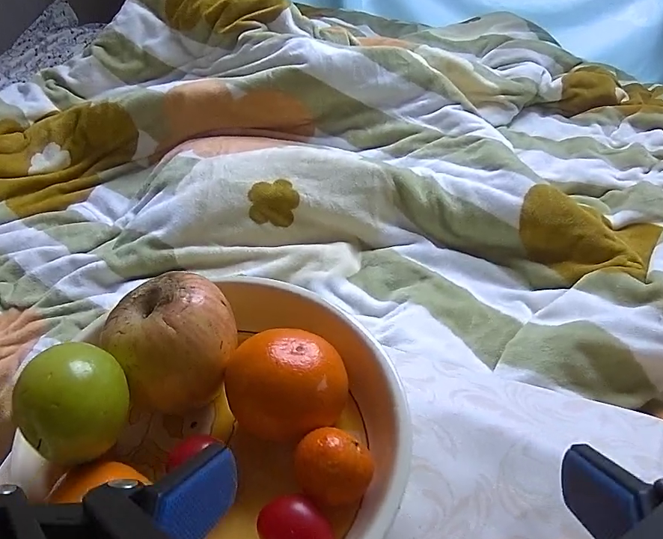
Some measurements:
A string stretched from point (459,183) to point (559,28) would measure 82.1 centimetres.
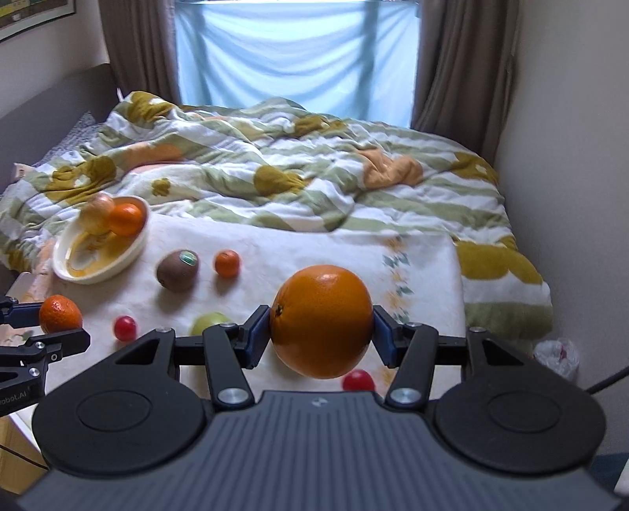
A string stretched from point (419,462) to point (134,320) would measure 34.4 centimetres.
